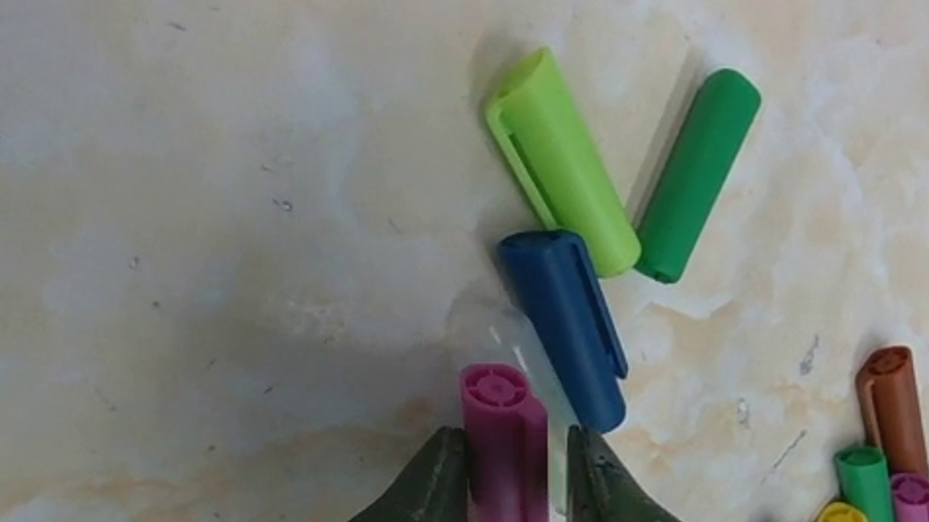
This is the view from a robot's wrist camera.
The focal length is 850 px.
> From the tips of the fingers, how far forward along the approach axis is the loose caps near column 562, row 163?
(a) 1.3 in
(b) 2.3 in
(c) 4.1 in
a
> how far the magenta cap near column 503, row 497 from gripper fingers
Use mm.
9 mm
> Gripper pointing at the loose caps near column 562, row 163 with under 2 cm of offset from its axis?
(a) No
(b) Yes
a
